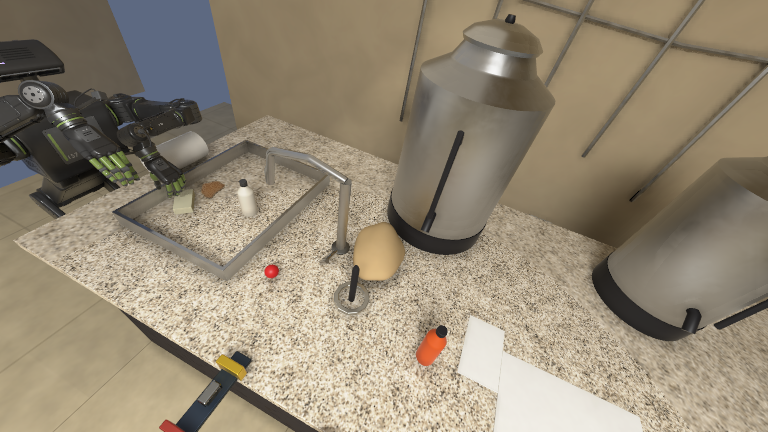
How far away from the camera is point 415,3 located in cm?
144.9

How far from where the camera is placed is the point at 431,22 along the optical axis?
1470 millimetres

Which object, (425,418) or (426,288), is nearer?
(425,418)

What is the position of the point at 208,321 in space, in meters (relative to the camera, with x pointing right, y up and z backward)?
(-0.507, -0.305, -0.817)

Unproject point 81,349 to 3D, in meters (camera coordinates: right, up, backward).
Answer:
(-1.582, -0.698, -1.478)

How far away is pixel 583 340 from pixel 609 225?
1.090m

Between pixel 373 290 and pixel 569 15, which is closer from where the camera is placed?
pixel 373 290

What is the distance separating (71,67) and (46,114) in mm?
3330

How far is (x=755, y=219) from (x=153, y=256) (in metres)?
1.730

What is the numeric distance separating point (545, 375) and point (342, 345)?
2.026 ft

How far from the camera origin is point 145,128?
953 mm

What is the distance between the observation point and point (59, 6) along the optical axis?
2585mm

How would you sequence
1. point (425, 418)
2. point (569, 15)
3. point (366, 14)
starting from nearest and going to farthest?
point (425, 418) < point (569, 15) < point (366, 14)

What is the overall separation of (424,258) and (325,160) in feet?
2.459

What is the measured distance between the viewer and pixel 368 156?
157.2 cm

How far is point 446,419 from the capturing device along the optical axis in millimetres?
737

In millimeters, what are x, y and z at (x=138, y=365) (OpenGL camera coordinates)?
(-1274, -776, -1467)

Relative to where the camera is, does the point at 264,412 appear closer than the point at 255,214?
No

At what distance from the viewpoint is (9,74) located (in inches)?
34.69

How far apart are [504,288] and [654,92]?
3.799ft

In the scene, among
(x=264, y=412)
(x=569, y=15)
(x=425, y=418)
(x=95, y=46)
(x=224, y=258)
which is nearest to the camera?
(x=425, y=418)

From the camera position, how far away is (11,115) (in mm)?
686

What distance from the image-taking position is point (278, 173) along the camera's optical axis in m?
1.344
